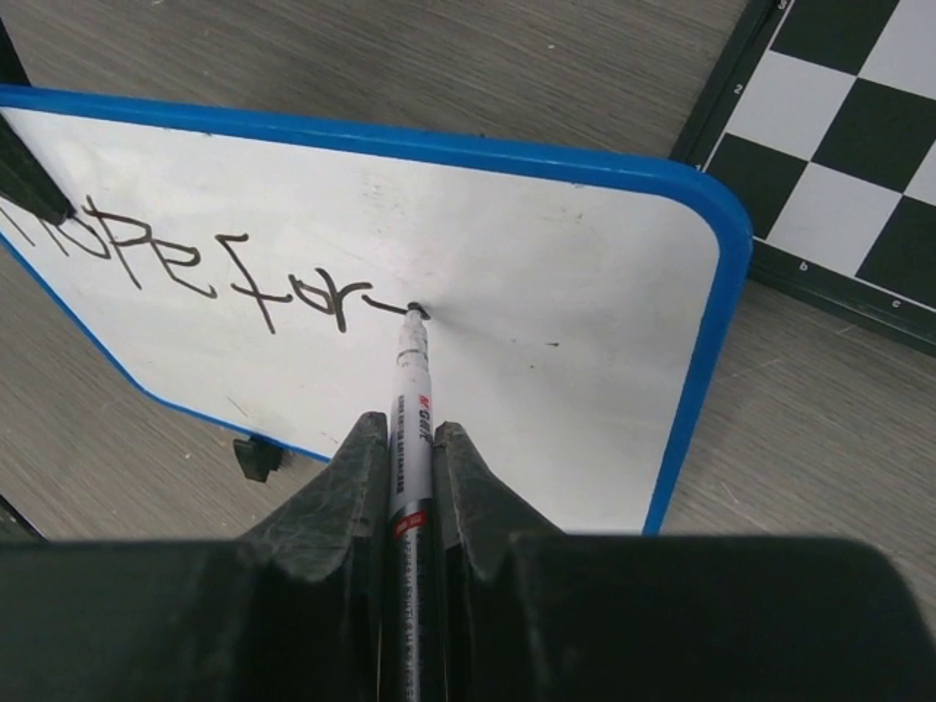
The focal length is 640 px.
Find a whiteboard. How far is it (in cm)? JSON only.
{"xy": [268, 225], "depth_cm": 19.9}
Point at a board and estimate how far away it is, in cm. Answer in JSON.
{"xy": [870, 125], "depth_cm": 24.4}
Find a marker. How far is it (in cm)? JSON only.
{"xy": [410, 666], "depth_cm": 8.6}
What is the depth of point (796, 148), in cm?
25.4
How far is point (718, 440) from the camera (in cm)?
28.8
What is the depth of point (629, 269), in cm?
16.0
